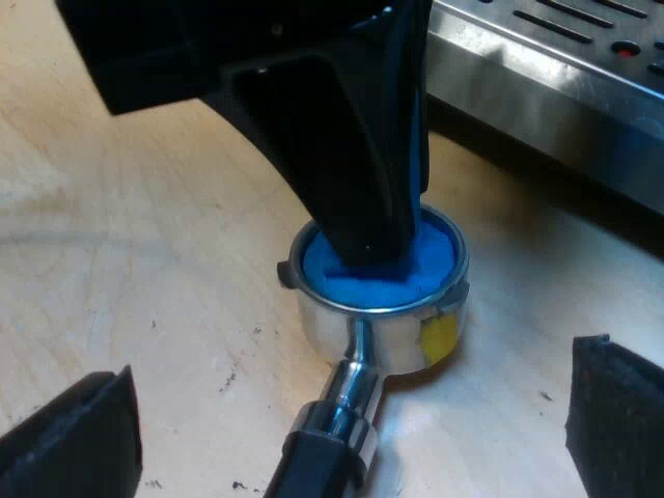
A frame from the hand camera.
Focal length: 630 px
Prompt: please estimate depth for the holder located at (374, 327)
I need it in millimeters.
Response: 192 millimeters.

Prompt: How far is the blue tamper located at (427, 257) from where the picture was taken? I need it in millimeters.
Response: 204 millimeters.

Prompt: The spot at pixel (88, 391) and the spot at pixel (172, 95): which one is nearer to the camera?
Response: The spot at pixel (88, 391).

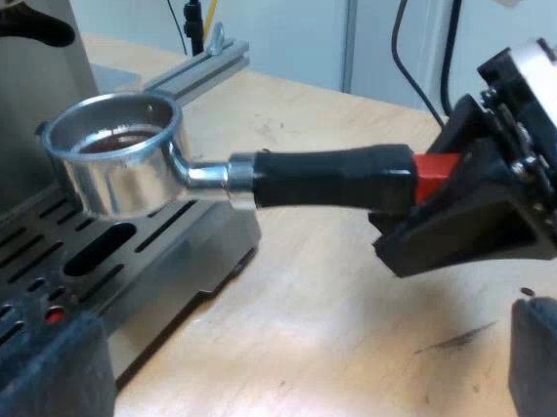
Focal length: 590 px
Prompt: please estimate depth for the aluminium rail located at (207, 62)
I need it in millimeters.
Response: 692 millimeters.

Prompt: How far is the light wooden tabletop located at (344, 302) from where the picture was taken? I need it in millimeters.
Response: 411 millimeters.

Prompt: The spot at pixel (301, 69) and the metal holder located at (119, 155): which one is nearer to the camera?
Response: The metal holder located at (119, 155).

